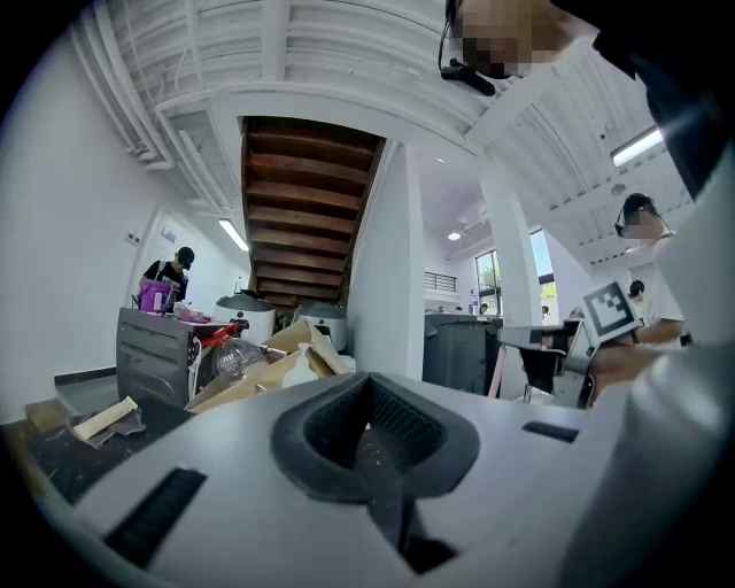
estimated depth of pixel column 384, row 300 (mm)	1230
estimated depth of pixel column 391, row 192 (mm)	1348
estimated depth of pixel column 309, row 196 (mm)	1519
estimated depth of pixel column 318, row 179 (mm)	1442
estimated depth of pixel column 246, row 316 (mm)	1207
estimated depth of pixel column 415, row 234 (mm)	974
